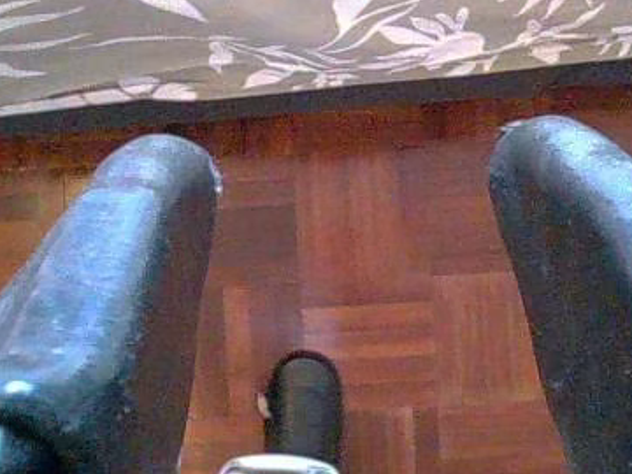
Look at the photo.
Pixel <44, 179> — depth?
28.3 inches.

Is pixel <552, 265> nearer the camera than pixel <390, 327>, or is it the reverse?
Pixel <552, 265>.

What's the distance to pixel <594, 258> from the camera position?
2.7 inches.

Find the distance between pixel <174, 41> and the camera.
16.5 inches.

